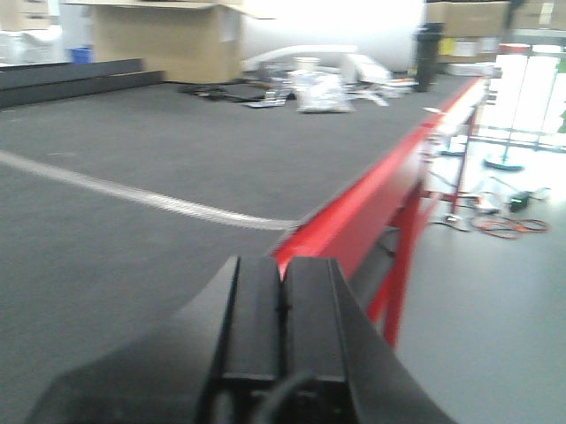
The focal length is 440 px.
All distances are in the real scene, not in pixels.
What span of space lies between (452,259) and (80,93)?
192.3cm

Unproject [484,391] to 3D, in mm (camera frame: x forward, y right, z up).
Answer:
(1455, 704, -659)

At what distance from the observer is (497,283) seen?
81.48 inches

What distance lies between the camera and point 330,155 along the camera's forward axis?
2.441 feet

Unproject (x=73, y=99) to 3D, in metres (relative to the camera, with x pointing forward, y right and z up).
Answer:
(1.159, -0.522, 0.248)

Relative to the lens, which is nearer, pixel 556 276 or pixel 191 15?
pixel 191 15

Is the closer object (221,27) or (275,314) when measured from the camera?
(275,314)

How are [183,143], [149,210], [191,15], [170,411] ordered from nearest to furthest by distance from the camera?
1. [170,411]
2. [149,210]
3. [183,143]
4. [191,15]

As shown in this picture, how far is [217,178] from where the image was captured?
0.625m

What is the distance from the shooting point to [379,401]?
0.218 ft

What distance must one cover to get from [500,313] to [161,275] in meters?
1.876

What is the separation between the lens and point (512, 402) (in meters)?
1.413

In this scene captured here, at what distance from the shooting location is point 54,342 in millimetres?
296

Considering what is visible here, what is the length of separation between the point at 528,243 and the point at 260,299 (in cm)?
279.5

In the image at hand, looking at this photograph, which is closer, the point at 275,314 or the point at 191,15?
the point at 275,314

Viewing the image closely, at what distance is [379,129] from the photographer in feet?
2.987

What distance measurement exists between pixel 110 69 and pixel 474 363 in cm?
157.7

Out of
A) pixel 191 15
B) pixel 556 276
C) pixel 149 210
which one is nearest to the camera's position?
pixel 149 210

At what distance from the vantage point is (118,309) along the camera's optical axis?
0.333 m

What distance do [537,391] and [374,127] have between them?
46.18 inches

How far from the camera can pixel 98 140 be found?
0.803 metres

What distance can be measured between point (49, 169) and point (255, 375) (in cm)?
67.1

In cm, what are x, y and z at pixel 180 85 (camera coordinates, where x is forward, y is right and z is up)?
(139.0, -28.9, 34.4)
